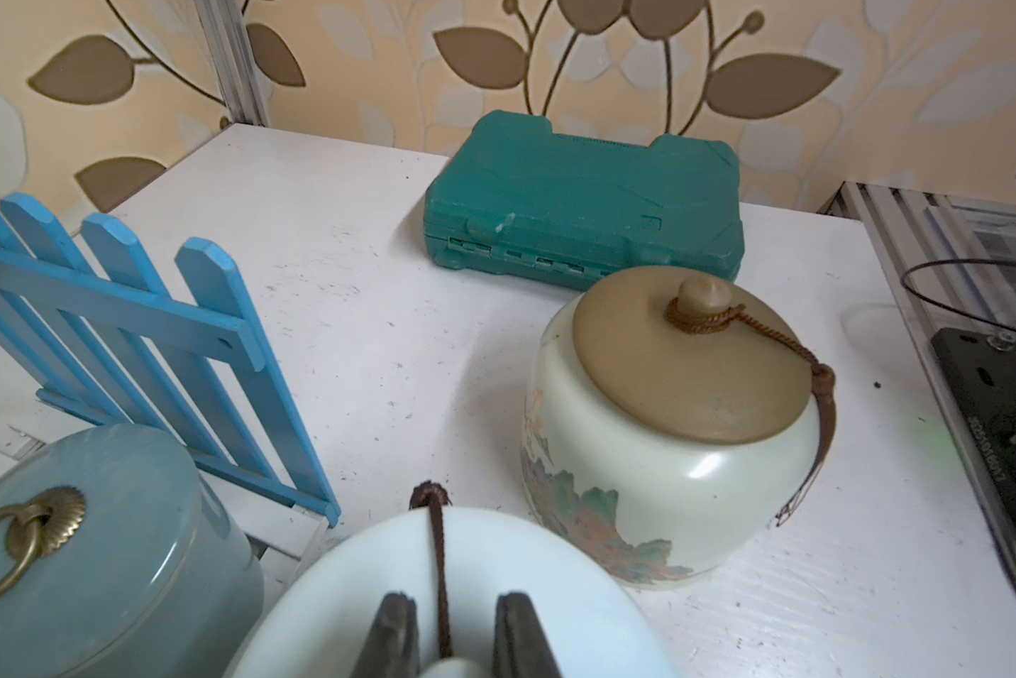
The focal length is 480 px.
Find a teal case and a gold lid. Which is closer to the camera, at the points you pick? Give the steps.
Teal case: pixel (545, 206), depth ≈ 36.8 cm
Gold lid: pixel (721, 387), depth ≈ 18.4 cm
Compare the depths: 18.4 < 36.8
Closer to the camera: gold lid
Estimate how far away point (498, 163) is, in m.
0.412
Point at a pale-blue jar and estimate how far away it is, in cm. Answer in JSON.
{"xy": [120, 623], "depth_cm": 14.0}
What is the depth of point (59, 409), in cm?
29.8
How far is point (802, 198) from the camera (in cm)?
52.2
